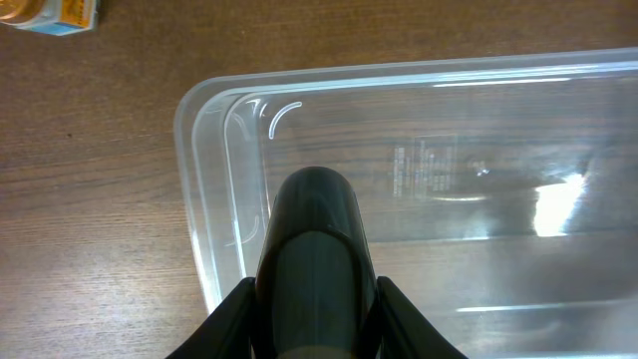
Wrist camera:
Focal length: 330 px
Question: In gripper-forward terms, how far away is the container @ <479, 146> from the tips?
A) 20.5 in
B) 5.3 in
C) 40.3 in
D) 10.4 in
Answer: B

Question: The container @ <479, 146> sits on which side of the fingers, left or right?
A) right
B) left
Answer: A

